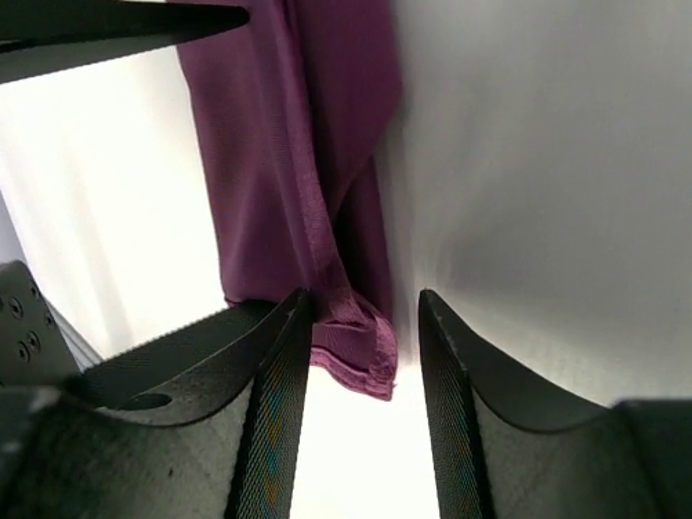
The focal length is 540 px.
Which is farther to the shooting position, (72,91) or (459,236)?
(72,91)

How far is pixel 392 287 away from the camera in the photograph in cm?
16.7

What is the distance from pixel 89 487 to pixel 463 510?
5.4cm

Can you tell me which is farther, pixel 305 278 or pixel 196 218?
pixel 196 218

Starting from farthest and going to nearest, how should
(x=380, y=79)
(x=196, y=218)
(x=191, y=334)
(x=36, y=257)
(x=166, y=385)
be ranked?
(x=36, y=257) > (x=196, y=218) > (x=191, y=334) > (x=380, y=79) > (x=166, y=385)

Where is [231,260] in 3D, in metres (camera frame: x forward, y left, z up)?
(0.184, 0.038, 0.000)

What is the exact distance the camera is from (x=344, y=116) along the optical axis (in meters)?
0.142

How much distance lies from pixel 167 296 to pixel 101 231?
92mm

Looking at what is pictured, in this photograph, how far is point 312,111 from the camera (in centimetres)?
14.7

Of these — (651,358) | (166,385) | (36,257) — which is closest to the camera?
(166,385)

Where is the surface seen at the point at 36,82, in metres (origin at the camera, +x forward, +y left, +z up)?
(0.365, 0.207, 0.119)

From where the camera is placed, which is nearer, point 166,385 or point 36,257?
point 166,385

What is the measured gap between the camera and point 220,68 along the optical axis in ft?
0.561

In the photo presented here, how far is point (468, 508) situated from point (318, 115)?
0.105 metres

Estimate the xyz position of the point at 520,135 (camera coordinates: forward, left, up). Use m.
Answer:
(0.115, -0.038, 0.027)

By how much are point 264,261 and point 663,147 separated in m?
0.117

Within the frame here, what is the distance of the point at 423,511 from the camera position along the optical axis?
0.667 feet

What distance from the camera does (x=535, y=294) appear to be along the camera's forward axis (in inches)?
5.06

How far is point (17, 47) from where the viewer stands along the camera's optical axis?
99 mm

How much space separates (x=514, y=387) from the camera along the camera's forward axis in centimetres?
8.2

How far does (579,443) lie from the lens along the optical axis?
0.137ft

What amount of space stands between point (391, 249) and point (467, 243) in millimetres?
29

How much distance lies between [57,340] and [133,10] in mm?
92
